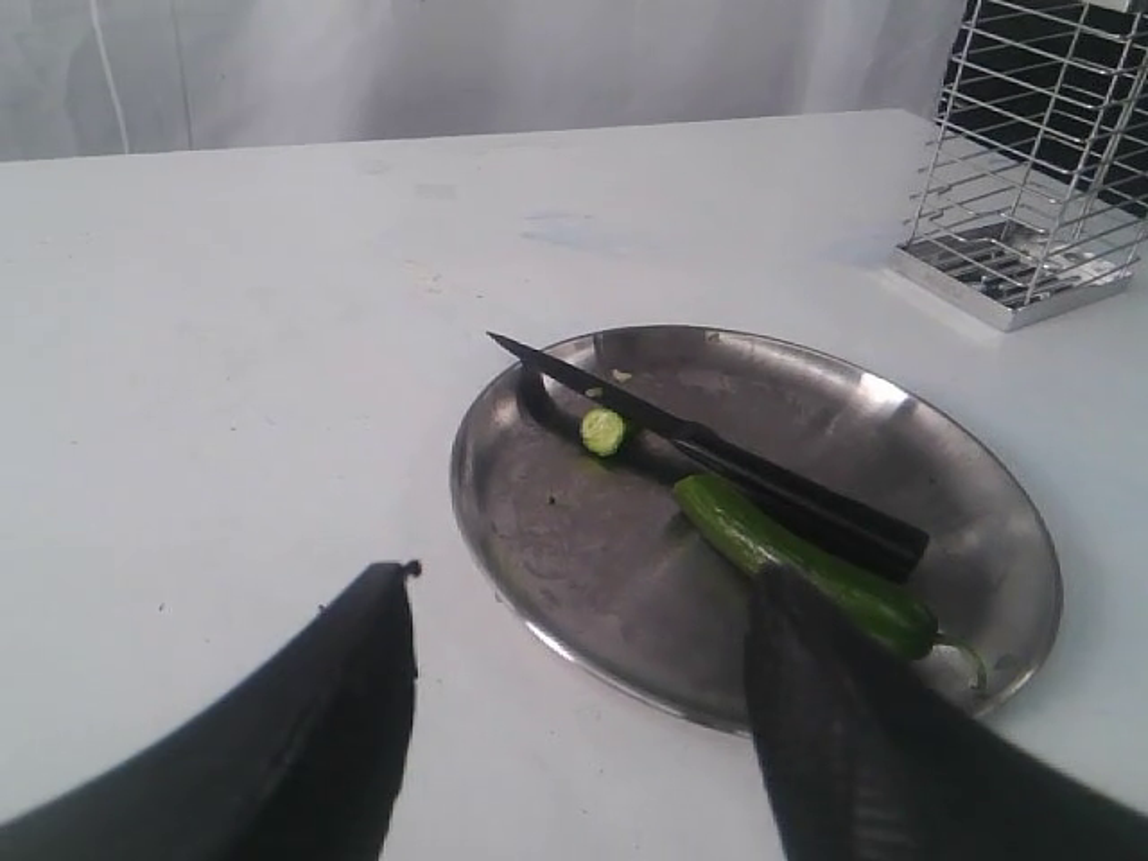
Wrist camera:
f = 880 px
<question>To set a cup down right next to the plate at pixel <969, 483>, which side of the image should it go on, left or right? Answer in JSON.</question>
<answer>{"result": "right"}</answer>
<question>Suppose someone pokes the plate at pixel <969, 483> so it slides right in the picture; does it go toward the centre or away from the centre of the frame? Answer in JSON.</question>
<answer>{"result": "away from the centre"}</answer>
